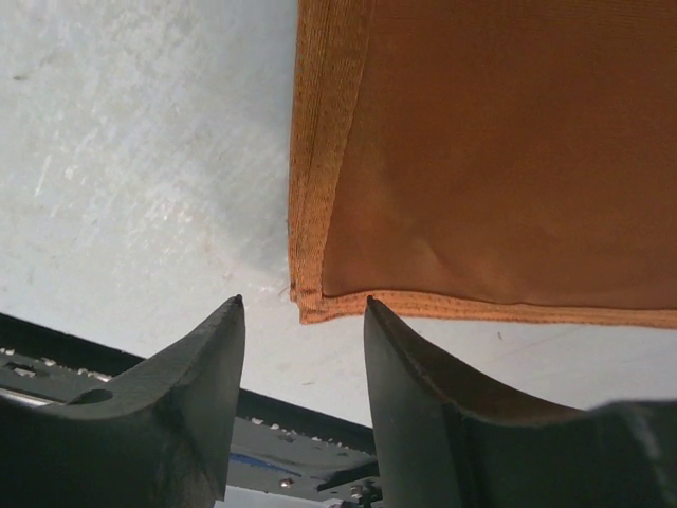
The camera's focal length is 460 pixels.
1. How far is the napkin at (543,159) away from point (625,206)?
1.4 inches
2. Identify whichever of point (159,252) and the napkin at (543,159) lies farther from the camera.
point (159,252)
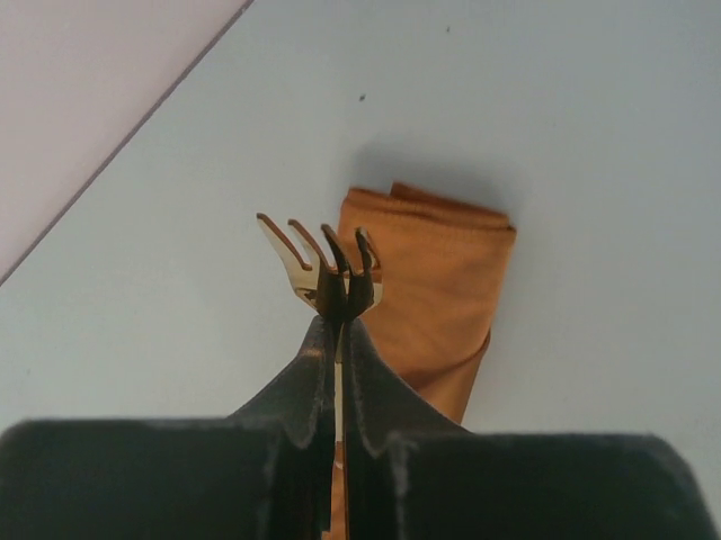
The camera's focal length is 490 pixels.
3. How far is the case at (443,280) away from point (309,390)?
6.8 inches
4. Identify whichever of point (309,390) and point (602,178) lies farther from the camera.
point (602,178)
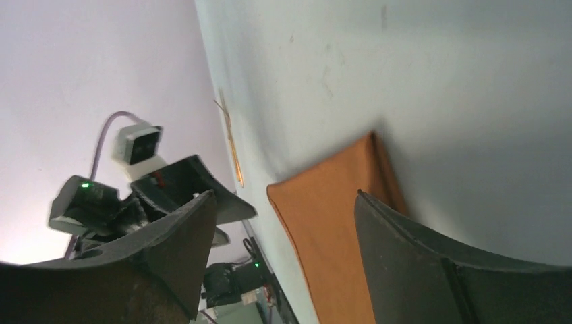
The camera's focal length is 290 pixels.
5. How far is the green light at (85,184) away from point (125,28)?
18.5 inches
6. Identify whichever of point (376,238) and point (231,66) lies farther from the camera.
point (231,66)
